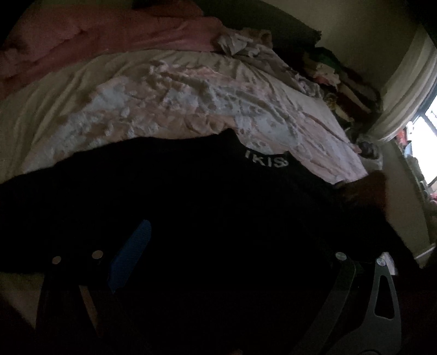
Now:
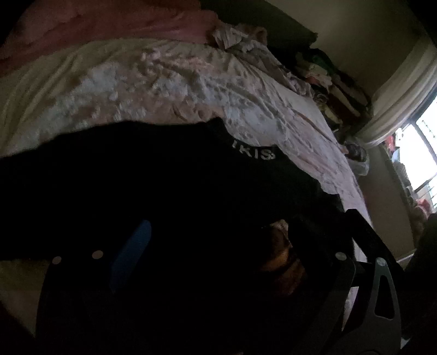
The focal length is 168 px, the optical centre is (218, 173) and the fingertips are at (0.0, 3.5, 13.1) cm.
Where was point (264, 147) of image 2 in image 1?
[277, 154]
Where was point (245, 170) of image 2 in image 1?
[259, 179]
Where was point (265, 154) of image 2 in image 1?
[278, 162]
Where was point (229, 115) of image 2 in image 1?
[241, 125]
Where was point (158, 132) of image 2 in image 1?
[171, 148]
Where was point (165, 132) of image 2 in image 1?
[178, 147]
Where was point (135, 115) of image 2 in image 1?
[148, 131]
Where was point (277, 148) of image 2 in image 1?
[290, 154]
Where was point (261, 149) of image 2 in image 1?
[274, 157]
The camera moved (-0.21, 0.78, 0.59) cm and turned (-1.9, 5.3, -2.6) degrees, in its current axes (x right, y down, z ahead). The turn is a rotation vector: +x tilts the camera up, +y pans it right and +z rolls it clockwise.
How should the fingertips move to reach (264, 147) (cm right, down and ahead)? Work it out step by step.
Same point in image 1: (277, 154)
Lens distortion: small
Without the rotation = (277, 154) rotated by (1.9, -5.3, 2.6) degrees = (261, 151)
Shift in y = 151 - 147 = 4 px, too small to triangulate
Estimated depth ≈ 28.5 cm
Right of the camera ≈ 8.1 cm
Down from the camera ≈ -4.7 cm
Offset = (right, down, depth) - fingertips = (8.1, -4.7, 28.5) - (0.0, 3.5, 13.1) = (8.1, -8.2, 15.4) cm
Between the fingers? no
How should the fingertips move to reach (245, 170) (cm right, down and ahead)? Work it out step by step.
Same point in image 1: (259, 179)
Lens distortion: small
Without the rotation = (259, 179) rotated by (1.9, -5.3, 2.6) degrees = (243, 175)
Shift in y = 175 - 170 = 5 px, too small to triangulate
Estimated depth ≈ 24.0 cm
Right of the camera ≈ 4.0 cm
Down from the camera ≈ -0.5 cm
Offset = (right, down, depth) - fingertips = (4.0, -0.5, 24.0) - (0.0, 3.5, 13.1) = (4.0, -4.0, 10.9) cm
Between the fingers? no
